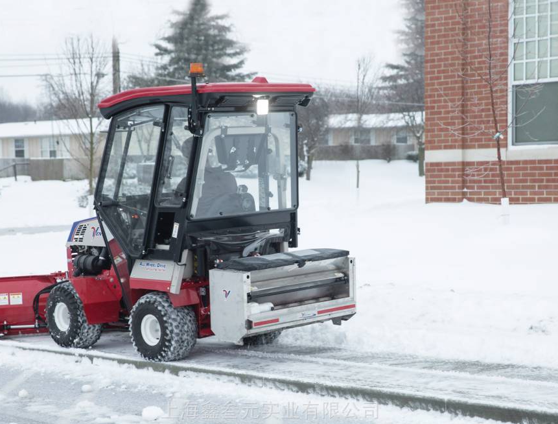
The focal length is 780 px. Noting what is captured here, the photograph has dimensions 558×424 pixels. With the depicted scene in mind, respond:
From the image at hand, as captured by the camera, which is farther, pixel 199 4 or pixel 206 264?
pixel 199 4

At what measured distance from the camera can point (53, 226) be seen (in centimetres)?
2591

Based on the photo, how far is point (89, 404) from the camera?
6.31 m

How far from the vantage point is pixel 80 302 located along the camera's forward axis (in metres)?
8.18

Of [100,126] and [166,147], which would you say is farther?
[100,126]

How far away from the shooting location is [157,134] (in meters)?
7.47

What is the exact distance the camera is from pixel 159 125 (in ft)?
24.3

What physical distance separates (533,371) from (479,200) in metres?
8.97

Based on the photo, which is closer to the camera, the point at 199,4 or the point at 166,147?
the point at 166,147

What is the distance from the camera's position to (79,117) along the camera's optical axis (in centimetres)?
3487

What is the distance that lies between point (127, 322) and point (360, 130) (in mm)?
40705

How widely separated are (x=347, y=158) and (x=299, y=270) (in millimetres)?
48496

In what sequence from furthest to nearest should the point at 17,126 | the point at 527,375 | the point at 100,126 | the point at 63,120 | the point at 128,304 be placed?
the point at 17,126 > the point at 63,120 > the point at 100,126 > the point at 128,304 > the point at 527,375

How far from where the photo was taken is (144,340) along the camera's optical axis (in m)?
7.53

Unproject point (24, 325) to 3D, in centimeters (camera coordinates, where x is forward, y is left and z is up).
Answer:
(905, 295, -132)

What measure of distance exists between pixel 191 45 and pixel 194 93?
39.1 m

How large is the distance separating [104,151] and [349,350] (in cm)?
326

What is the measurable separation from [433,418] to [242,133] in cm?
329

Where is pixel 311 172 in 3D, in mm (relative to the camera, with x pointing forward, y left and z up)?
(49204, -2053, 2484)

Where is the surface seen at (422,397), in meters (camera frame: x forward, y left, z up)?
(5.85, -1.08, -1.40)

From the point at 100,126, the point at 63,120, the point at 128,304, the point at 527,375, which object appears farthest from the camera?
the point at 63,120

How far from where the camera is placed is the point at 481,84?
49.6ft

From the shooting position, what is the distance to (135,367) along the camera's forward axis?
7402mm
